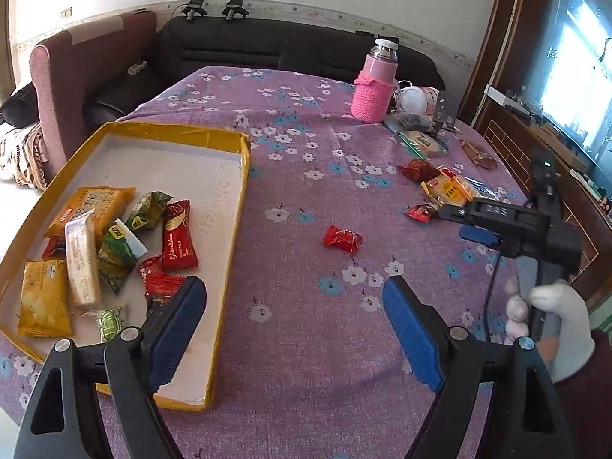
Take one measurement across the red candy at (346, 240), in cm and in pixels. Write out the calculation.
Real size ≈ 4.0 cm
Edge pixels: (325, 234), (360, 245)
Size in the image = √((360 − 325)² + (245 − 234)²) = 37 px
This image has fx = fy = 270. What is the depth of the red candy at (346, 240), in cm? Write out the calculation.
Distance = focal length × real size ÷ size in the image = 270 × 4.0 ÷ 37 = 29.2 cm
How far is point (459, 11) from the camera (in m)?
1.189
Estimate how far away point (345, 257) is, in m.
0.272
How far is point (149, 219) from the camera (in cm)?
23.5
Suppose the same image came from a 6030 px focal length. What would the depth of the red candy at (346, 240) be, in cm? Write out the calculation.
Distance = focal length × real size ÷ size in the image = 6030 × 4.0 ÷ 37 = 651.9 cm
